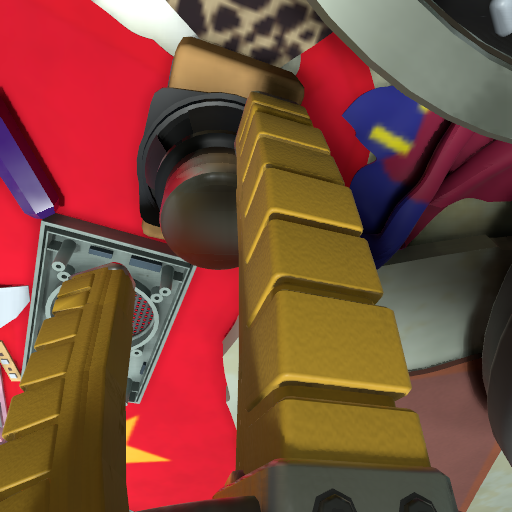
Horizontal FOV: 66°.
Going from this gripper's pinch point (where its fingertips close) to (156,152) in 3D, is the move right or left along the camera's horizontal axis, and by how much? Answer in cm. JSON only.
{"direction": "left", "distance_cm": 3.4}

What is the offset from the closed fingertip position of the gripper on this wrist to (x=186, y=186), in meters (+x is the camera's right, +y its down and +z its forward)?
(-0.015, -0.026, 0.005)

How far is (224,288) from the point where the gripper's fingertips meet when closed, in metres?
0.142

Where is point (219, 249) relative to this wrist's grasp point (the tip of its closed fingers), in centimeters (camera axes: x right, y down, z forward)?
(-0.5, -0.3, 2.3)

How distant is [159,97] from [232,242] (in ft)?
0.234

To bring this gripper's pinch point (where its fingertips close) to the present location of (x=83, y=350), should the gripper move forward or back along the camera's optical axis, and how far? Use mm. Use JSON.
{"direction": "back", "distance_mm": 33}

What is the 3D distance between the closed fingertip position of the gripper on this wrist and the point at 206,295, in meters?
0.147

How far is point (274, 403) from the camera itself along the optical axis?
0.147 ft

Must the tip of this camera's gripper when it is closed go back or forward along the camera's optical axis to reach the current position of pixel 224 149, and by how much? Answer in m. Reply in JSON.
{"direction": "forward", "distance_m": 0.020}

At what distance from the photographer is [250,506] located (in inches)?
1.45

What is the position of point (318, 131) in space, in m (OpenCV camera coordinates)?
(0.015, -0.029, 0.092)

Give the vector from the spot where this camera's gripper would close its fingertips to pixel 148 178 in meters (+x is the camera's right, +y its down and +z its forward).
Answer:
(-0.040, -0.037, 0.043)

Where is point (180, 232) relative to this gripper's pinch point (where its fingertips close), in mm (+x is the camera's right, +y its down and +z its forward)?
(-20, -10, 17)

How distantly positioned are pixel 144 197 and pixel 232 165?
0.068 m

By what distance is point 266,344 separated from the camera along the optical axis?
0.049m

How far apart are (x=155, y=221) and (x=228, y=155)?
0.069m

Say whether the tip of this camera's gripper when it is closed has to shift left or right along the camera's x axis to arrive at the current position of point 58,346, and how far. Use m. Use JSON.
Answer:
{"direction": "left", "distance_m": 0.045}

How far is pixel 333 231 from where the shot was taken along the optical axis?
6.5 centimetres

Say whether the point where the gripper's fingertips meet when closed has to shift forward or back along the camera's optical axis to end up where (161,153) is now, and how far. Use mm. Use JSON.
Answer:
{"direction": "forward", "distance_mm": 32}

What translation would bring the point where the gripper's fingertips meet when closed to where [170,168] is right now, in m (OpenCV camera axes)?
(-0.026, -0.038, 0.027)
